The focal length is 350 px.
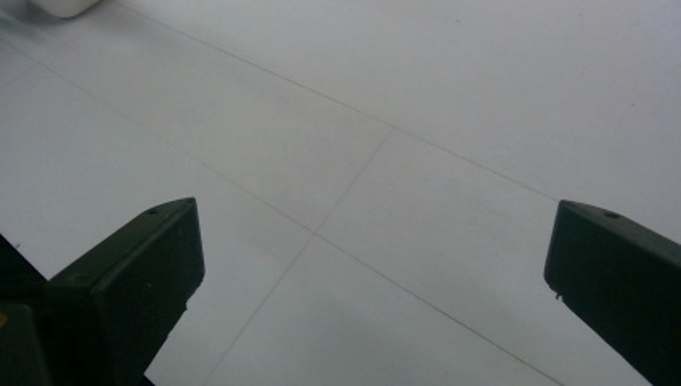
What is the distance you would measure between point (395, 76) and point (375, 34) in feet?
0.17

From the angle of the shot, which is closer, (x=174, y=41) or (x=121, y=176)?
(x=121, y=176)

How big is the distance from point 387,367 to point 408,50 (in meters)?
0.23

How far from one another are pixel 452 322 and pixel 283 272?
0.09 meters

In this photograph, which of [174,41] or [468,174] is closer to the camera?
[468,174]

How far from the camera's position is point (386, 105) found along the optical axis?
0.819ft

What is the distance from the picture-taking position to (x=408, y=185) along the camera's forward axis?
0.22 meters

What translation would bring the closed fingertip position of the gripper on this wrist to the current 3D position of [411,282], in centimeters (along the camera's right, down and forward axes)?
(3.0, 4.2, 7.5)

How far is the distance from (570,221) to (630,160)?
181 millimetres

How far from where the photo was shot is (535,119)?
232 mm

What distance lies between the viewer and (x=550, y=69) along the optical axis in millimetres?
253

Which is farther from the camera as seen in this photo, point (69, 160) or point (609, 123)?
point (69, 160)

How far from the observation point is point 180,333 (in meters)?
0.18

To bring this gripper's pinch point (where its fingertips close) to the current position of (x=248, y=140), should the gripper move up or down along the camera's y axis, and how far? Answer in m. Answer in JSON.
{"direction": "up", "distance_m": 0.043}

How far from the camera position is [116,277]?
0.193 ft

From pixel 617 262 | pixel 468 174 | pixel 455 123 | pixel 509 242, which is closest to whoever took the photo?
pixel 617 262

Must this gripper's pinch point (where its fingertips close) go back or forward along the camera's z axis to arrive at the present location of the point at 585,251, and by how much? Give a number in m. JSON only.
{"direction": "back", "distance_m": 0.034}

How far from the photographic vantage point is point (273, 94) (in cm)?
26.4

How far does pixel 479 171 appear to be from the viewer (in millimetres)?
217

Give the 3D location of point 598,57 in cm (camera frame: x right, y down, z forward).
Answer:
(19.1, -10.0, 25.5)

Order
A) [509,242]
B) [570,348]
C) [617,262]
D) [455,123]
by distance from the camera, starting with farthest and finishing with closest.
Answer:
[455,123], [509,242], [570,348], [617,262]

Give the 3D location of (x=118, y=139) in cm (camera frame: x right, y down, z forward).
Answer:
(-16.3, -3.9, 25.5)

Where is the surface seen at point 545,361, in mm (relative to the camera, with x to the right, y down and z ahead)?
(97, 80, 164)

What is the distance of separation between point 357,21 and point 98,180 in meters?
0.23

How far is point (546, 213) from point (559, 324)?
0.201 ft

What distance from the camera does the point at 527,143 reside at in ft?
0.73

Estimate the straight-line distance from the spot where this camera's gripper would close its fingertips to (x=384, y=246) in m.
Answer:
0.09
